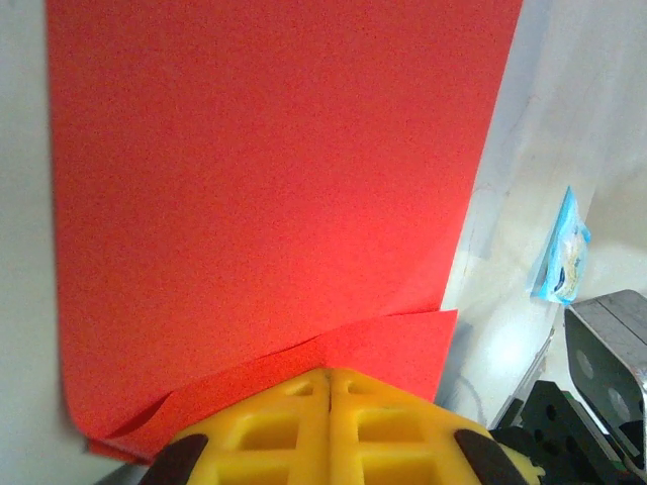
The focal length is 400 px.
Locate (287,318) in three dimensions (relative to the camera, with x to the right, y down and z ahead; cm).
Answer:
(-0.7, 1.5, 7.8)

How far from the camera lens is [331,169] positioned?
76mm

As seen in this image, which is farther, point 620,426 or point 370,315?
point 620,426

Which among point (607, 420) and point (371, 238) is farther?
point (607, 420)

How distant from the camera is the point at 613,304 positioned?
134 millimetres

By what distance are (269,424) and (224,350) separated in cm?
1.7

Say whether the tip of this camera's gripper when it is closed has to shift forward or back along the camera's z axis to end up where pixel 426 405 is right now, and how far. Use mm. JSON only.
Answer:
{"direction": "back", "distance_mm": 21}

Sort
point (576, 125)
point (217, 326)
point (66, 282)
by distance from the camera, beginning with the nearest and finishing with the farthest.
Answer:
point (66, 282), point (217, 326), point (576, 125)

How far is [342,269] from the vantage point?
0.087m

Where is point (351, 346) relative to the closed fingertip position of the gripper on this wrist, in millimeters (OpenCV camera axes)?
(5, -9, 4)

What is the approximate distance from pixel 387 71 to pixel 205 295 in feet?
0.182

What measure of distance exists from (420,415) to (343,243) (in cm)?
3.6

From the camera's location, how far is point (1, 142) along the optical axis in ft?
0.123

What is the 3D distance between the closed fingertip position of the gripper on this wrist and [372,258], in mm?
33

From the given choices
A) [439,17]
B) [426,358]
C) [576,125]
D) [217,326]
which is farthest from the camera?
[576,125]

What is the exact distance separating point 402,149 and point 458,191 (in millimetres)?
38

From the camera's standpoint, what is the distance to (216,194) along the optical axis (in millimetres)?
58

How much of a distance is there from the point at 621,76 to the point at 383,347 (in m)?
0.438

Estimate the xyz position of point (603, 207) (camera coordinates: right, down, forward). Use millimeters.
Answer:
(395, -49, 557)

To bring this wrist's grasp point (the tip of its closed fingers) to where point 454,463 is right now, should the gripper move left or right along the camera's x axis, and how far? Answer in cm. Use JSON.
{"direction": "right", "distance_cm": 1.7}

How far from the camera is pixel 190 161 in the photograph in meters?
0.053

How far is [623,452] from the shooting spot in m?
0.155

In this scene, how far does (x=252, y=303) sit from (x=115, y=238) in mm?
28

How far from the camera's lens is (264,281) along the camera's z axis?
71 millimetres

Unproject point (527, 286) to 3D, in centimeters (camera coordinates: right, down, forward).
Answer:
(15.2, 3.3, 29.5)

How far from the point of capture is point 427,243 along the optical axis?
114 millimetres

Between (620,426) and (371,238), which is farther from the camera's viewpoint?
(620,426)
